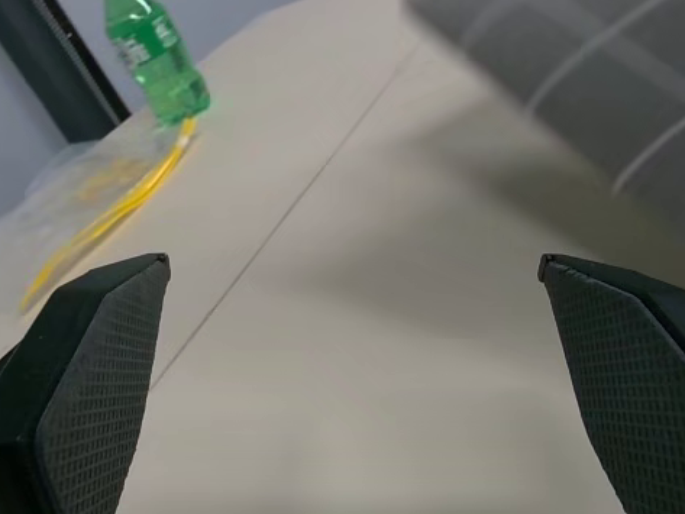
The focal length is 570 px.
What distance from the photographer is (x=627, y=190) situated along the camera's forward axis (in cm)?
16.0

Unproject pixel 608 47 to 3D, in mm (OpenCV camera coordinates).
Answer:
(78, -62, 171)

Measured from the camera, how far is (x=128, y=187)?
1.517 feet

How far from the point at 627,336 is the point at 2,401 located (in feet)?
0.253

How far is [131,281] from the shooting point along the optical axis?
0.083 meters

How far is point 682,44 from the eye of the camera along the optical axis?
16.0 cm

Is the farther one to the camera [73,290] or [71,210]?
[71,210]

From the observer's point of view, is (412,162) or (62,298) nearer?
(62,298)

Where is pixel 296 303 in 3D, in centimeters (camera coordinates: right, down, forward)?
(-2.1, 2.0, 25.6)

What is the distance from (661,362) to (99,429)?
69 millimetres

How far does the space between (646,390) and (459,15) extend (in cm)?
16.8

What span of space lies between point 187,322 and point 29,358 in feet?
0.723

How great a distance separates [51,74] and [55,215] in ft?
1.673

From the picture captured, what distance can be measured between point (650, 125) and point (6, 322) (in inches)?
14.78

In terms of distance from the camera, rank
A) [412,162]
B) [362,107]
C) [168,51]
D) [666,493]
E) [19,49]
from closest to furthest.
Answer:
1. [666,493]
2. [412,162]
3. [362,107]
4. [168,51]
5. [19,49]

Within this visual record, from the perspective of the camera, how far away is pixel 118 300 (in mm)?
77

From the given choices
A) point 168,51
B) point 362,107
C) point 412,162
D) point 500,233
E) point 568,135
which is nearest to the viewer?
point 568,135

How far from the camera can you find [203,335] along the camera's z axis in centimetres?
26.6

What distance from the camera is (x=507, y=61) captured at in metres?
0.190

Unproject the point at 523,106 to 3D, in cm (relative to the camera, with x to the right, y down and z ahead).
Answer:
(5.7, -4.8, 18.4)

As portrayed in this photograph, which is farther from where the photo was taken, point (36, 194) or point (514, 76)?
point (36, 194)

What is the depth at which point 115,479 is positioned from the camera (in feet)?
0.249

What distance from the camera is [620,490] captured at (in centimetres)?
8.4
